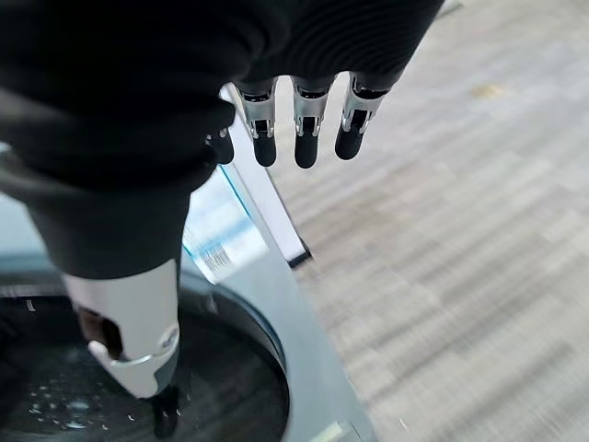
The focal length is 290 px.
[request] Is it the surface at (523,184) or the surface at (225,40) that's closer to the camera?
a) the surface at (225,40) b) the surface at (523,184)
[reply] a) the surface at (225,40)
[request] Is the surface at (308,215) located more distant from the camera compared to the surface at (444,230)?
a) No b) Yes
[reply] b) Yes
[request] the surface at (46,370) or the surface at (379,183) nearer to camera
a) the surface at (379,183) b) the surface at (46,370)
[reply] b) the surface at (46,370)
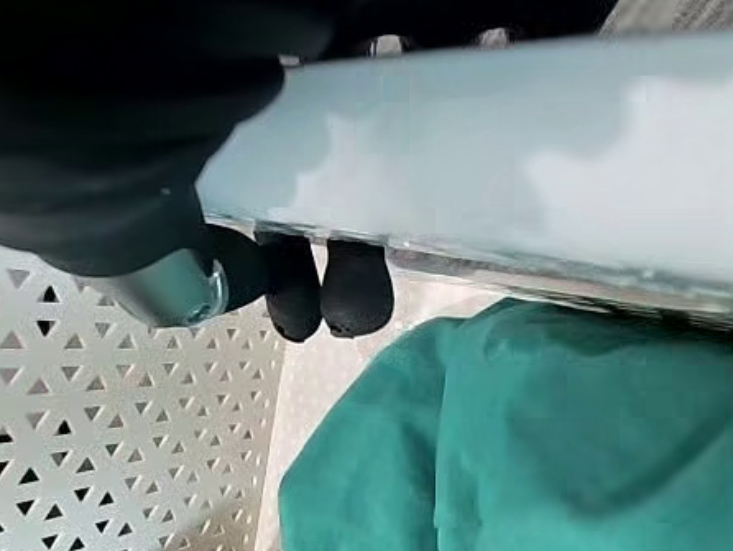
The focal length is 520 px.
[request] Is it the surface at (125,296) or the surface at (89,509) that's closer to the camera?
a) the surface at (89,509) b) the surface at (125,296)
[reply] b) the surface at (125,296)
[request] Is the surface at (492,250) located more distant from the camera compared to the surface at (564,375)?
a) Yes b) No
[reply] b) No
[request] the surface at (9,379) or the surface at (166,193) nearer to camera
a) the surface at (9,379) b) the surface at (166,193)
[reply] b) the surface at (166,193)
